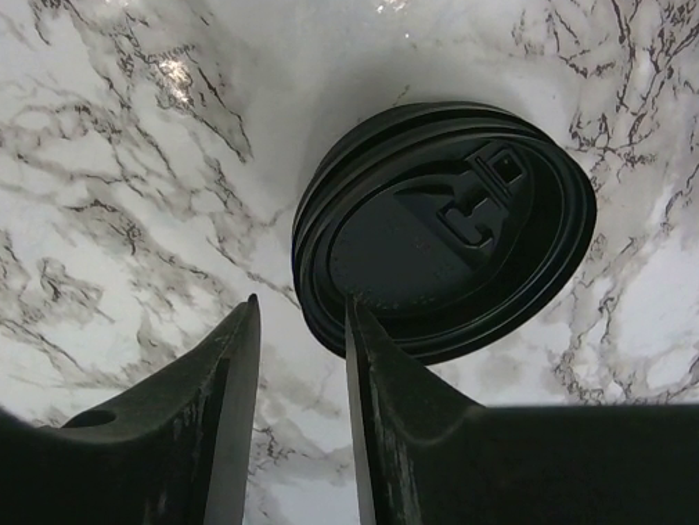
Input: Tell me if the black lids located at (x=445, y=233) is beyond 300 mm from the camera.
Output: No.
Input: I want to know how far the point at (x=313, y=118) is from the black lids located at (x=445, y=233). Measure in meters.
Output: Approximately 0.055 m.
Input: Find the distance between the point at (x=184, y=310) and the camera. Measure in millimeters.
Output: Approximately 207 mm.
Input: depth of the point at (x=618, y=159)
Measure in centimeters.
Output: Approximately 18.9 cm.
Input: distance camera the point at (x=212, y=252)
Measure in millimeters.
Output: Approximately 190 mm.
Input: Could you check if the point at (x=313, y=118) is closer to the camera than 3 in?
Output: No.
